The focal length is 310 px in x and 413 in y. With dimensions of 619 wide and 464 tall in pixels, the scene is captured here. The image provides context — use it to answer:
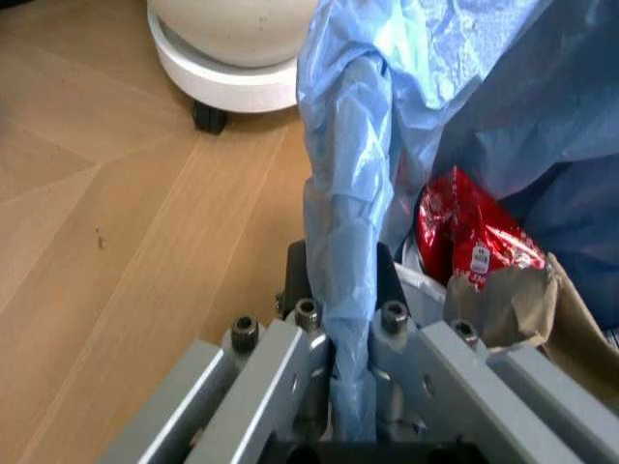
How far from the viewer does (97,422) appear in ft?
1.306

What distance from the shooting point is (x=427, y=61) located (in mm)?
109

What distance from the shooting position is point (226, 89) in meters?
0.484

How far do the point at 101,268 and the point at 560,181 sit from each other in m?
0.556

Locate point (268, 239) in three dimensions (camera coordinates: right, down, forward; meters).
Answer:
(-0.061, 0.006, 0.495)

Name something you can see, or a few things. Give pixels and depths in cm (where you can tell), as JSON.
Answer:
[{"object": "red packet", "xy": [469, 242], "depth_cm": 20.4}, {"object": "blue liner", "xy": [348, 251]}]

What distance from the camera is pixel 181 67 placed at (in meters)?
0.489

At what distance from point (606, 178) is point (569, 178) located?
1.7 centimetres

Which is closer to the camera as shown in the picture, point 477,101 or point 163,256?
point 477,101

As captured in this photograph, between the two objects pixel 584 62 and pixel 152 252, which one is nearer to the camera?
pixel 584 62

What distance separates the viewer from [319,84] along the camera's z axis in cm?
10.5

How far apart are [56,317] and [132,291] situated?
0.352 feet

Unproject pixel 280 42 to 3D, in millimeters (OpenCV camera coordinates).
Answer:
(-38, -205, 443)

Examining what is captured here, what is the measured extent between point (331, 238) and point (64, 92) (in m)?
0.738

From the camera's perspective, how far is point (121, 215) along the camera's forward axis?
50.9 centimetres

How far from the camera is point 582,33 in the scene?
0.491 feet

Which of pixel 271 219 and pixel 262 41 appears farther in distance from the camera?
pixel 271 219

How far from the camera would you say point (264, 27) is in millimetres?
418
